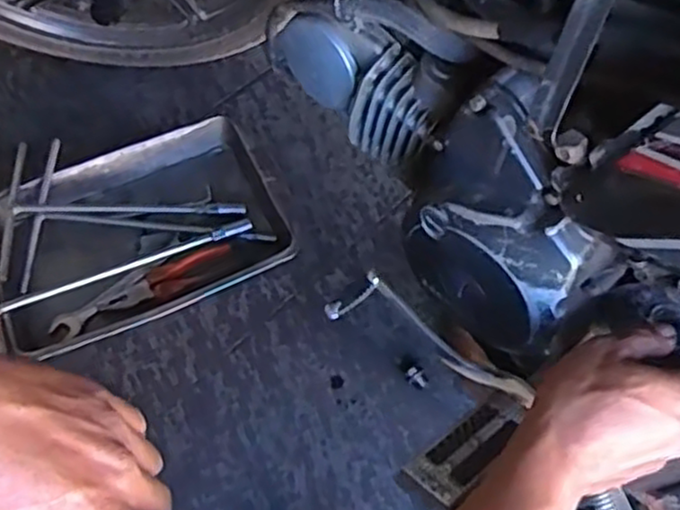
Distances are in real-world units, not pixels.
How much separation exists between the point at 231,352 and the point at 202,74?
437 millimetres

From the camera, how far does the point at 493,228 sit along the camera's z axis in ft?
1.442

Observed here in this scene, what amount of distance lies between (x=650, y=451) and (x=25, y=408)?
0.326 meters

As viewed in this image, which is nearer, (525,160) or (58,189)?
(525,160)

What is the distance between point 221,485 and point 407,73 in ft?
1.472

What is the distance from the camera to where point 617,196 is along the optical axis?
1.247 ft

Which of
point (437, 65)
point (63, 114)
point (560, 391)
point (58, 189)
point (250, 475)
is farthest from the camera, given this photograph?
point (63, 114)

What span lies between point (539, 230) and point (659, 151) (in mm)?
97

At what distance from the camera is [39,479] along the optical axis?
0.276 meters

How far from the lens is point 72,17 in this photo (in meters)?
0.933

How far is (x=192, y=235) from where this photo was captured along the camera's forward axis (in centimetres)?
85.6

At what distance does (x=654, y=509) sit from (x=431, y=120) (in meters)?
0.281

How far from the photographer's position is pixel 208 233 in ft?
2.725

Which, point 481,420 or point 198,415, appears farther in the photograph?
point 198,415

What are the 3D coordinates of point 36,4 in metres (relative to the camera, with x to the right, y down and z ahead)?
(-0.393, -0.325, 0.901)

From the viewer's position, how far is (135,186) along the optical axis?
0.913 m

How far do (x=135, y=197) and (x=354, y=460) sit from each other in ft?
1.433

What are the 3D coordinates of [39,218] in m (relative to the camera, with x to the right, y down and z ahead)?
(-0.360, -0.044, 0.844)

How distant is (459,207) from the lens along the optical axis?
455 millimetres

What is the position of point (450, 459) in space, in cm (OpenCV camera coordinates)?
(6.3, 11.8, 42.3)

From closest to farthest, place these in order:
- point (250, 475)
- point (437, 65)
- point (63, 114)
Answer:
point (437, 65)
point (250, 475)
point (63, 114)

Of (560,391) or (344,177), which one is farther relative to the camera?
(344,177)

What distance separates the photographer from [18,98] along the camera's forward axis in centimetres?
97.6
